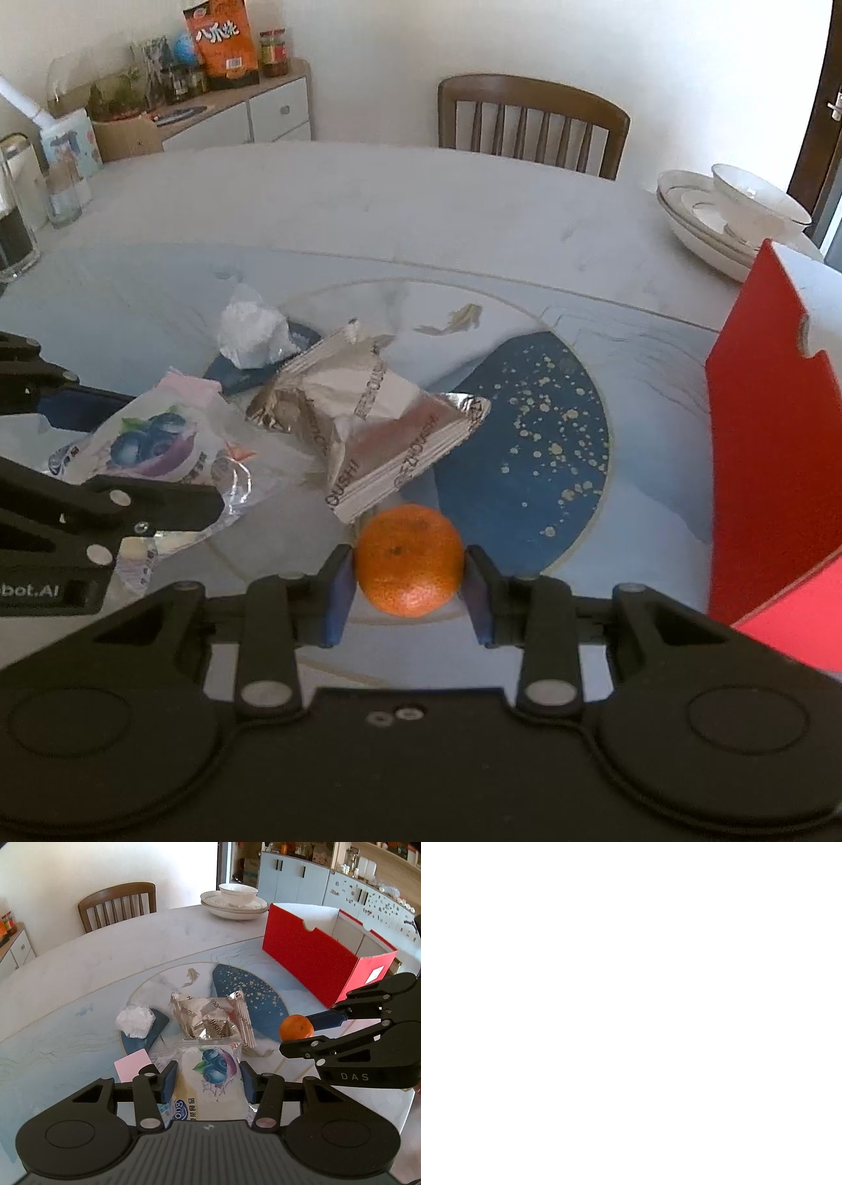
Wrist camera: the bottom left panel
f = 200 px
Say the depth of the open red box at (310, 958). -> 29.5 centimeters
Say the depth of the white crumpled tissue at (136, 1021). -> 23.0 centimeters
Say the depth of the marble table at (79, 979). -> 33.1 centimeters
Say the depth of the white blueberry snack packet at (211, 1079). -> 13.0 centimeters
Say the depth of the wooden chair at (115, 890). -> 83.1 centimeters
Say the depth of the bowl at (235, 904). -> 49.4 centimeters
